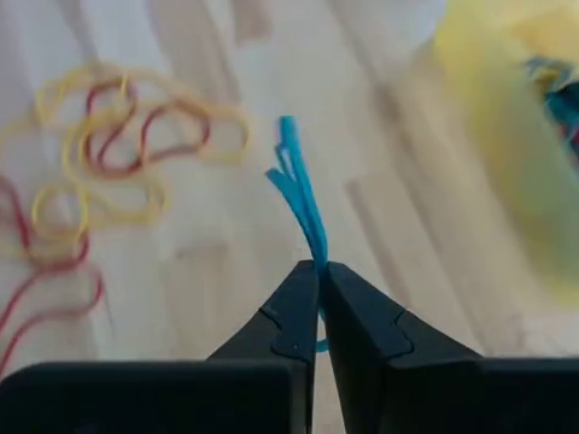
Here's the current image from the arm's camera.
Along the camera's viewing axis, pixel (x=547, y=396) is 3.6 centimeters out.
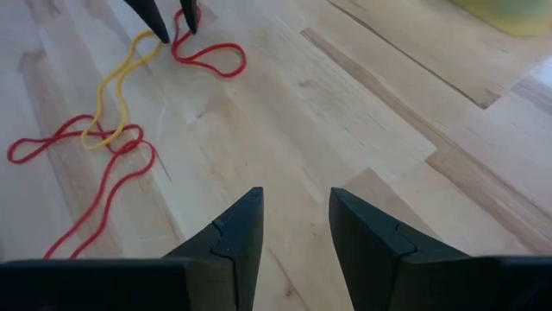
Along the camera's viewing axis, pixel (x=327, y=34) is 25.2 centimeters out.
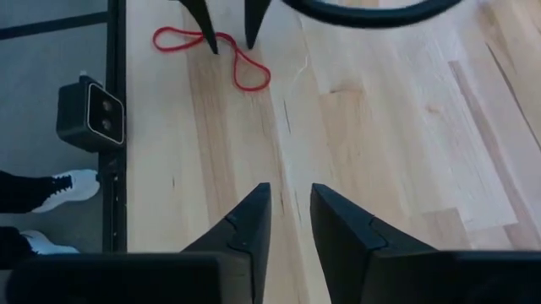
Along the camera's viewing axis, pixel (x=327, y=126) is 25.3 centimeters out.
